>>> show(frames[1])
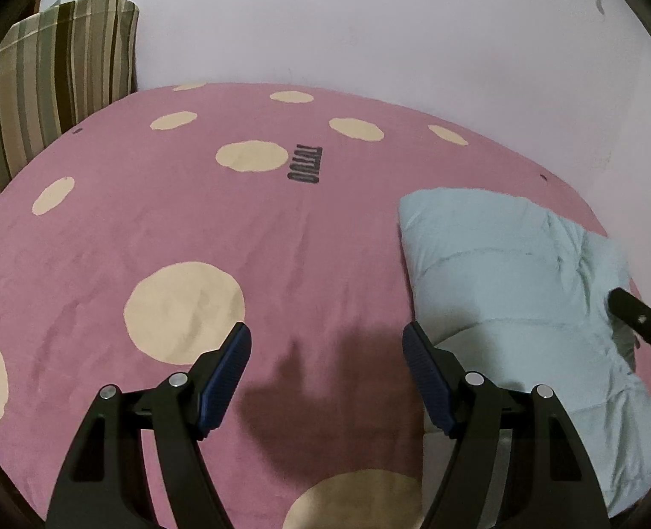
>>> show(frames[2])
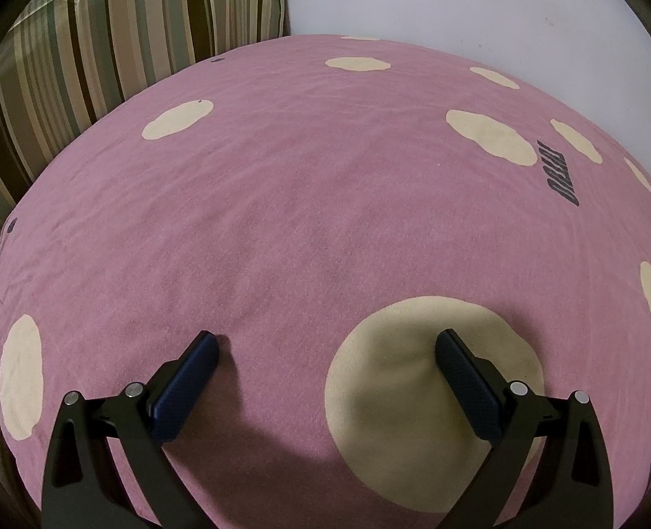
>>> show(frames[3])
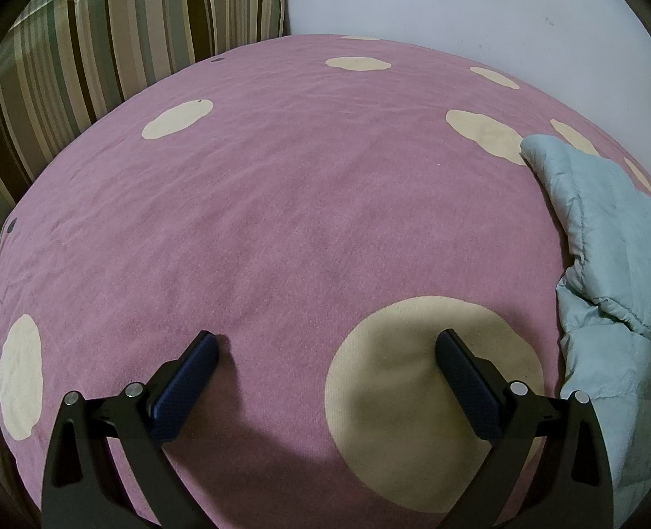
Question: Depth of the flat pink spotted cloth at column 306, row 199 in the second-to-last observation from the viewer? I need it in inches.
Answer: Approx. 5.9 in

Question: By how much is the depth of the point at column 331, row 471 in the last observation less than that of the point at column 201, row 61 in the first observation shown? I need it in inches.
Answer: 20.3 in

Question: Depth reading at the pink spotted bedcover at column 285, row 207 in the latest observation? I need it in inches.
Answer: Approx. 5.8 in

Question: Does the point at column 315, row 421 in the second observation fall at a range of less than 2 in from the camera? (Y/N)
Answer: N

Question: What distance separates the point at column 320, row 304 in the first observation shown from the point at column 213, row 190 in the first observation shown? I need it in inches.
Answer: Approx. 7.6 in

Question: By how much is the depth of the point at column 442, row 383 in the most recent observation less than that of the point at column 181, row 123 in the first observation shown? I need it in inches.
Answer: 12.6 in

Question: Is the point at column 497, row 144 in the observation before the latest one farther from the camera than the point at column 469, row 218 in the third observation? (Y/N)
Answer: Y

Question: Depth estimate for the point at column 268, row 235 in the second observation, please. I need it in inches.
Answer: Approx. 5.4 in

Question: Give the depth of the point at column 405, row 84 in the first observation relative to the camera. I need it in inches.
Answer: Approx. 24.2 in

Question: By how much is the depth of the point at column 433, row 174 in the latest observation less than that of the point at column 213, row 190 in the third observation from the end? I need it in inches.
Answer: 4.9 in

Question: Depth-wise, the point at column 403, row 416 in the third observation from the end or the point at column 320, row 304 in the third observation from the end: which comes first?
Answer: The point at column 403, row 416 in the third observation from the end

